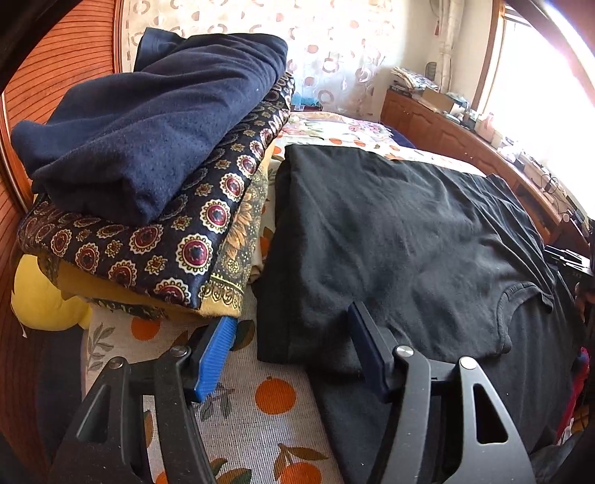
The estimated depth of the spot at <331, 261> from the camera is 13cm.
